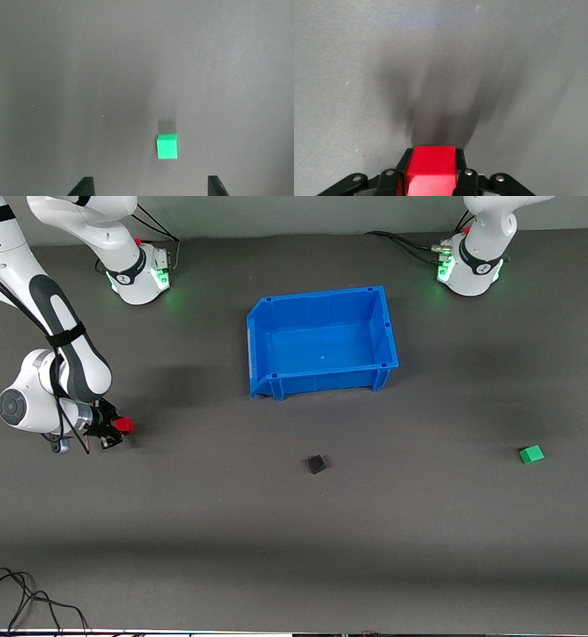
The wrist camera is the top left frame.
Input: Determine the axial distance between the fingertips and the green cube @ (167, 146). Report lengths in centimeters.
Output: 19.0cm.
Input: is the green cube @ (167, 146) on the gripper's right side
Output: Yes.
